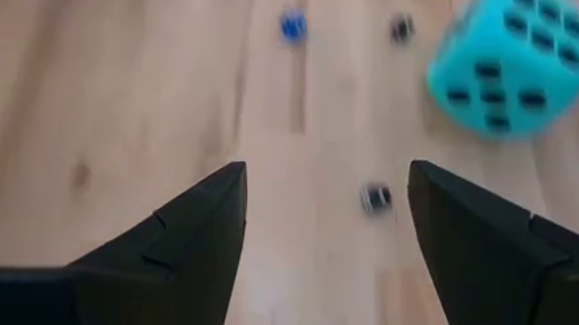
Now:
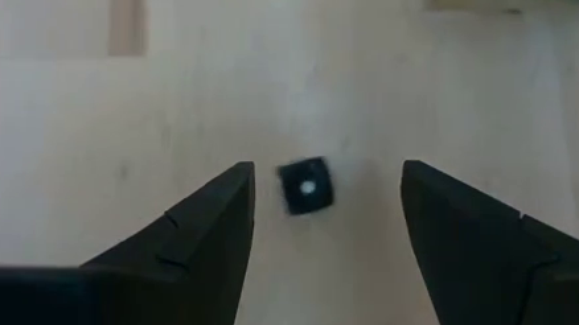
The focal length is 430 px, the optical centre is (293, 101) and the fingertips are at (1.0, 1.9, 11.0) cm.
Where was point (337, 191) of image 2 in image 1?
[392, 203]
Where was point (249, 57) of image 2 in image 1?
[348, 141]
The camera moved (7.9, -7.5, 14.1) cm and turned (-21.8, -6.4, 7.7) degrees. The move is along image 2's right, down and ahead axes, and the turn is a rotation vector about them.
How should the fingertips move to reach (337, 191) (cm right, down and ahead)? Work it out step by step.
Same point in image 1: (392, 203)
Lens distortion: small
Corrected for the turn = (392, 203) rotated by (21.8, 6.4, -7.7) degrees = (445, 20)
Parallax in y = 20 - 191 = -171 px
Pixels from centre = 20 - 101 = -81 px
Depth = (focal length * move down - pixels from centre * move ahead) / parallax = (430 * (-7.5) - (-81) * 14.1) / (-171) = (-3225 - (-1142.1)) / (-171) = -2082.9 / (-171) = 12.2 cm
Right of the camera = (x - centre x) * depth / focal length = (337 - 293) * 12.2 / 430 = 1.2 cm
Down from the camera = (y - centre y) * depth / focal length = (191 - 101) * 12.2 / 430 = 2.6 cm
Offset = (right, down, depth) - fingertips = (1.2, 2.6, 12.2) - (1.0, 1.9, 11.0) = (0.2, 0.7, 1.2) cm
Between the fingers? maybe
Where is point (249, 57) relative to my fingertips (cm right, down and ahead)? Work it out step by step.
Same point in image 1: (348, 141)
Lens distortion: small
Corrected for the turn = (348, 141) rotated by (21.8, 6.4, -7.7) degrees = (395, -39)
Parallax in x = 395 - 249 = 146 px
Pixels from centre = 395 - 293 = 102 px
Depth = (focal length * move right - pixels from centre * move ahead) / parallax = (430 * 7.9 - 102 * 14.1) / 146 = (3397 - 1438.2) / 146 = 1958.8 / 146 = 13.4 cm
Right of the camera = (x - centre x) * depth / focal length = (249 - 293) * 13.4 / 430 = -1.4 cm
Down from the camera = (y - centre y) * depth / focal length = (57 - 101) * 13.4 / 430 = -1.4 cm
Offset = (right, down, depth) - fingertips = (-1.4, -1.4, 13.4) - (1.0, 1.9, 11.0) = (-2.4, -3.3, 2.4) cm
Between the fingers? no
